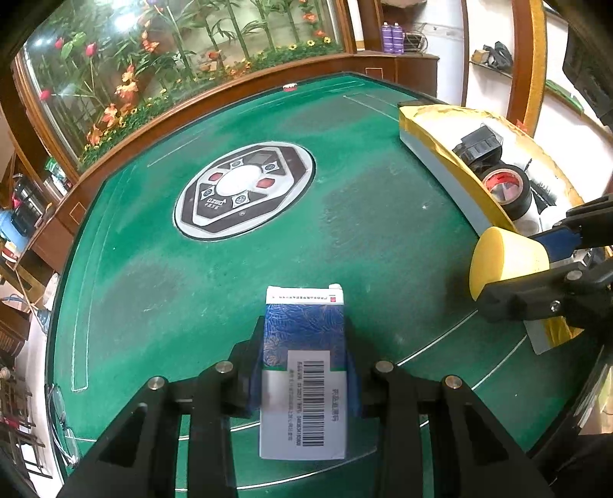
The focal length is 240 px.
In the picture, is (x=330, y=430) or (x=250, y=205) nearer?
(x=330, y=430)

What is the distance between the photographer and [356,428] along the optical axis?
0.110 m

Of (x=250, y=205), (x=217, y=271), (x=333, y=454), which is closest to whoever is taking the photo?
(x=333, y=454)

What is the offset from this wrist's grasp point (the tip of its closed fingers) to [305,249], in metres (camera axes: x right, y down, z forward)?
(0.000, -0.042, 0.060)

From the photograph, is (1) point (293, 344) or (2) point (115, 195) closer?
(1) point (293, 344)

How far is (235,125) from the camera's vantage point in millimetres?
407

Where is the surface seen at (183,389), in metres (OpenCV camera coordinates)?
(-0.043, 0.046, 0.066)

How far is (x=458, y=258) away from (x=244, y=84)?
121.2cm

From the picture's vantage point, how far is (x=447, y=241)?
17.0cm

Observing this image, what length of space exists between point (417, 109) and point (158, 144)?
596 millimetres

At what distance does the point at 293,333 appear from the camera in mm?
88

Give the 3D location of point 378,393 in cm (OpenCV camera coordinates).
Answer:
(2.4, 4.5, 6.7)

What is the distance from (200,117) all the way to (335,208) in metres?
0.529

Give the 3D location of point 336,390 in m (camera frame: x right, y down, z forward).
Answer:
(0.011, 0.048, 0.077)

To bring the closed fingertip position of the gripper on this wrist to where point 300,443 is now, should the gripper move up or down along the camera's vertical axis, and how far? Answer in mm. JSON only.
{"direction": "down", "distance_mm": 32}

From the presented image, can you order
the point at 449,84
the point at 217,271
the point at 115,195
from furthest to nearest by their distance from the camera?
the point at 449,84 → the point at 115,195 → the point at 217,271

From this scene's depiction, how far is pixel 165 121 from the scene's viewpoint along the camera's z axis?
0.866 m

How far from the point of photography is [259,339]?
90 mm

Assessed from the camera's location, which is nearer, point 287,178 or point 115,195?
point 287,178

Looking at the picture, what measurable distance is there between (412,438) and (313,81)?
2.333 feet

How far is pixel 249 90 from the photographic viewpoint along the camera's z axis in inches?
37.10

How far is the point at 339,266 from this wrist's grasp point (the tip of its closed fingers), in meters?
0.060

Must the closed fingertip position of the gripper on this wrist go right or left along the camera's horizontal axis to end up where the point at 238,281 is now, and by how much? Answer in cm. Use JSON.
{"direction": "left", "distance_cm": 5.4}

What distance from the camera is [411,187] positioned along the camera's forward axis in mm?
213

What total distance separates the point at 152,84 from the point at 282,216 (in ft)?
4.042

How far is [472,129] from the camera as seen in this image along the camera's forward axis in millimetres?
227

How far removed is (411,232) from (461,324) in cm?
8.5
